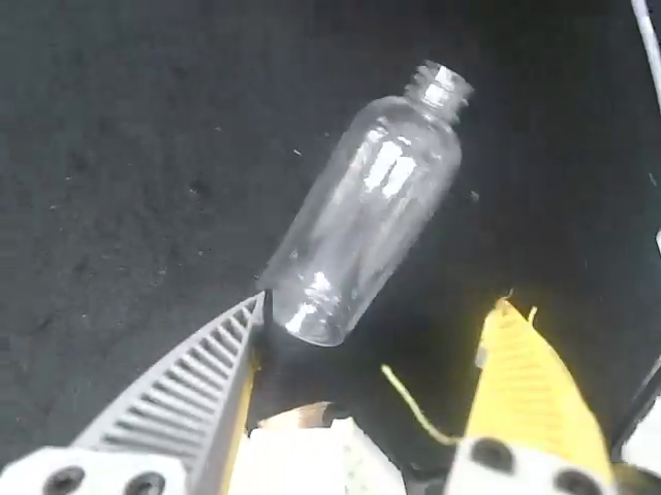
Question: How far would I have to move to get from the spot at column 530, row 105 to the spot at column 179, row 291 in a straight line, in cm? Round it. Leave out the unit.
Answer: 18

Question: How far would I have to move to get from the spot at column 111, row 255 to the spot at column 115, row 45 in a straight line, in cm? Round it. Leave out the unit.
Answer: 9

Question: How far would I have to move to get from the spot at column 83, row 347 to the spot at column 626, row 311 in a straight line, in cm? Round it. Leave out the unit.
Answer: 26

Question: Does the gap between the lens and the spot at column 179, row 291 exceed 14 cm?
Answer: yes

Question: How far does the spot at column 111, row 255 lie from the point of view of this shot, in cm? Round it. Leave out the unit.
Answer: 22

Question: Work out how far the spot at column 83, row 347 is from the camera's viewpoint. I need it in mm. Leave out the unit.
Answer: 229

